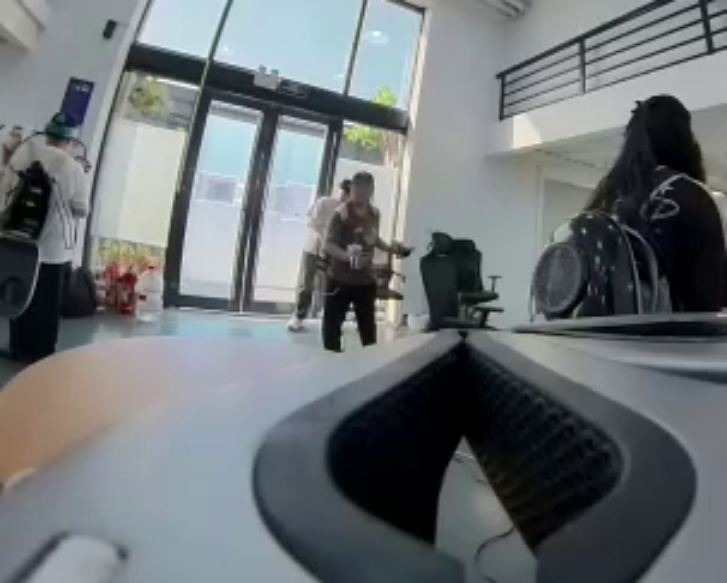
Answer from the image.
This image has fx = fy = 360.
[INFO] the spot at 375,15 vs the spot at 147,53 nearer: The spot at 147,53.
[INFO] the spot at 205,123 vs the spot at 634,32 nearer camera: The spot at 634,32.
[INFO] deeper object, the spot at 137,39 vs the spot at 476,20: The spot at 476,20.
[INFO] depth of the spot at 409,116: 4.2 m.
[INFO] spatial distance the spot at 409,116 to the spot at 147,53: 3.1 m.
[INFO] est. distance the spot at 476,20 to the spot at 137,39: 4.3 m.
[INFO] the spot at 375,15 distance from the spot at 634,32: 3.2 m.
